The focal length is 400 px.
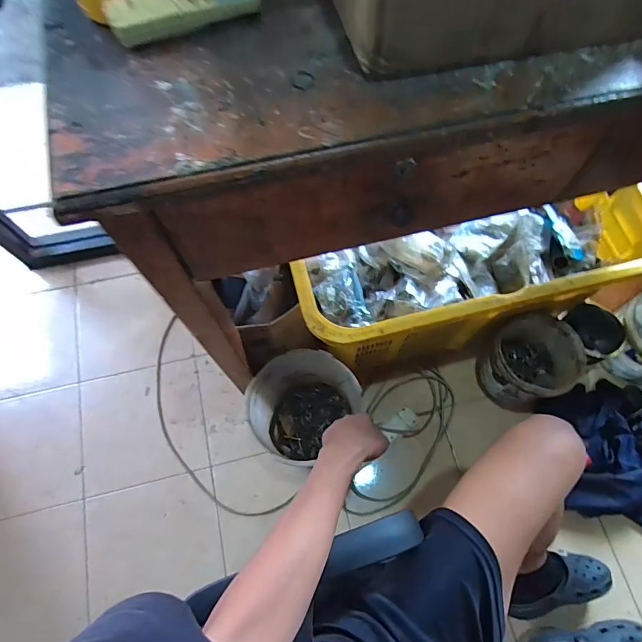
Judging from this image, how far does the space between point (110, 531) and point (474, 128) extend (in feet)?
3.61

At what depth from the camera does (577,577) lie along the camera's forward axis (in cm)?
77.3

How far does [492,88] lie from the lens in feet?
1.26

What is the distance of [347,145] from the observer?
0.35 m

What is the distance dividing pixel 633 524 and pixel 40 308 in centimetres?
189.9

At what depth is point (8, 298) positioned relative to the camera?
4.678ft

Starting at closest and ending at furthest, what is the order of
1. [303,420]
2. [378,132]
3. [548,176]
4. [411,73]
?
[378,132], [411,73], [548,176], [303,420]

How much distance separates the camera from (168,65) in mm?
400

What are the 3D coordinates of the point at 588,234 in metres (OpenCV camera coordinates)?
(0.671, -0.211, 0.975)

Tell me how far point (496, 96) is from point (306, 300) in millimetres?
462

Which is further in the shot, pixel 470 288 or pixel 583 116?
pixel 470 288

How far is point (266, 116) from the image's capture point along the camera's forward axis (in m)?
0.37

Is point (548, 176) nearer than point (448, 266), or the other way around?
point (548, 176)

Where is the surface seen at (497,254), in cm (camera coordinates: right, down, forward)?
(41.6, -15.2, 92.3)

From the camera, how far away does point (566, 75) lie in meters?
0.39

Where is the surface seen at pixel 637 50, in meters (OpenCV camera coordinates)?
(0.315, -0.266, 0.402)

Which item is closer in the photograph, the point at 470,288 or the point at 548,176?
the point at 548,176

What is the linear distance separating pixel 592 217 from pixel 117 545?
1.42 m

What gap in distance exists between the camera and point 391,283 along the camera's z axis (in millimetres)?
931

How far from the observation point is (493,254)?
2.999ft

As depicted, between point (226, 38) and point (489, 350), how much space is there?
856 millimetres

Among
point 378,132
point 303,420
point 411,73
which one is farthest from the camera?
point 303,420

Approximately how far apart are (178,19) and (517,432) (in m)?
0.60
